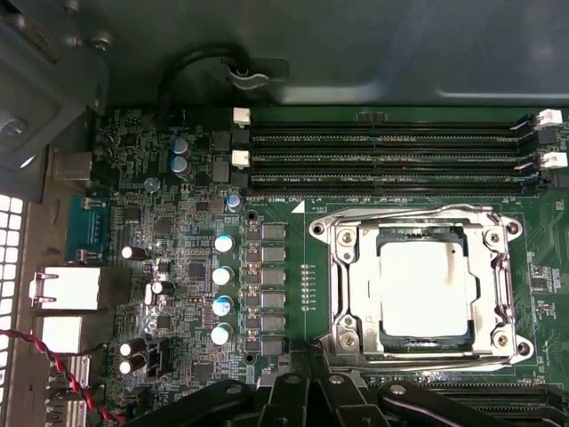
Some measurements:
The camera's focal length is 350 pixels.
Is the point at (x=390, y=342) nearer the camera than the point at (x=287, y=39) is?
Nope.
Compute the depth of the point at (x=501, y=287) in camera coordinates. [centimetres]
15.9
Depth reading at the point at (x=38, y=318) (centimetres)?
13.7
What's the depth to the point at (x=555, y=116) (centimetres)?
15.8
